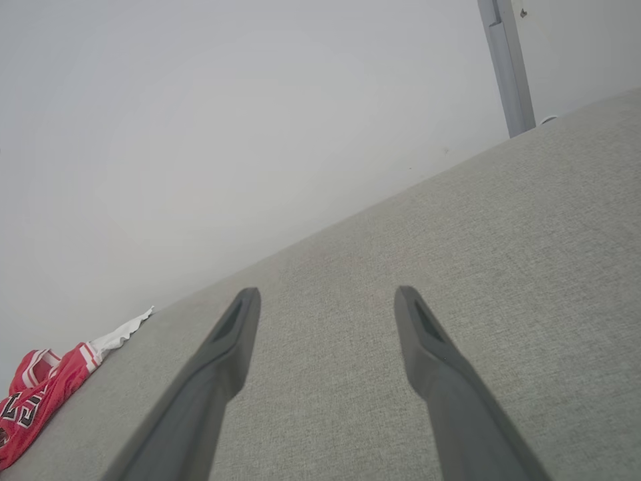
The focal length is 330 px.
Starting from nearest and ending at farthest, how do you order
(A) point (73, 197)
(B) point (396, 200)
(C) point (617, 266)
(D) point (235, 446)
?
(C) point (617, 266) < (D) point (235, 446) < (B) point (396, 200) < (A) point (73, 197)

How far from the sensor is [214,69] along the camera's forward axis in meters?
0.510

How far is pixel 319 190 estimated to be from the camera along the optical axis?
24.02 inches

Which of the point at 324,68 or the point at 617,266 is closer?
the point at 617,266

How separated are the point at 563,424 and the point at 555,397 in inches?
0.52

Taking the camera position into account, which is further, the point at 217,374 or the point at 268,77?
the point at 268,77

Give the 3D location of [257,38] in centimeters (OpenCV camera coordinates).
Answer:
(-9.5, -30.3, 49.1)

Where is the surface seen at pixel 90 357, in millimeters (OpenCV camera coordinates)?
(-350, 178, 495)

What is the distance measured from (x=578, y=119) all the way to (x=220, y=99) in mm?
490

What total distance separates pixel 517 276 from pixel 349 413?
149 millimetres

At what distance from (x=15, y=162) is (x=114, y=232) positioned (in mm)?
201

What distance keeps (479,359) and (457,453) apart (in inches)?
6.31

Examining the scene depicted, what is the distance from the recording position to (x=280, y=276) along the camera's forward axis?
0.396m

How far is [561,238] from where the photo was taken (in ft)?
0.776

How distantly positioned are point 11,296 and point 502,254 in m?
0.974

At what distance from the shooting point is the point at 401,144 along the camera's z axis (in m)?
0.571

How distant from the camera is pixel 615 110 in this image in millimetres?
340

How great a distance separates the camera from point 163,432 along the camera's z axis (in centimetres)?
6.3

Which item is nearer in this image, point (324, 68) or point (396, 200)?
point (396, 200)

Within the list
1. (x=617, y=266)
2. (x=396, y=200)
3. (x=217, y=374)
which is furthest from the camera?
(x=396, y=200)

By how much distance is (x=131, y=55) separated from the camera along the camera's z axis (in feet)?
1.627

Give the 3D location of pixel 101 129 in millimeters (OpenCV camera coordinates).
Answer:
(-370, -186, 549)

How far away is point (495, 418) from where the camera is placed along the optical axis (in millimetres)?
62
